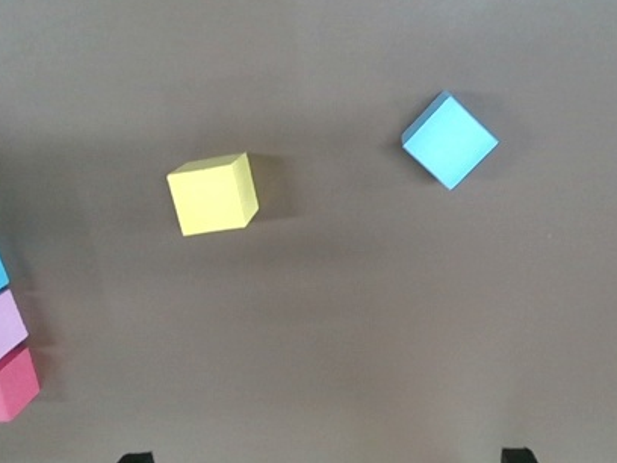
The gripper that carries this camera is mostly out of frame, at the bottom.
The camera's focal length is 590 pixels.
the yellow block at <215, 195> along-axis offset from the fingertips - 39 cm
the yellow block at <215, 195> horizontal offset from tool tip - 13 cm to the left
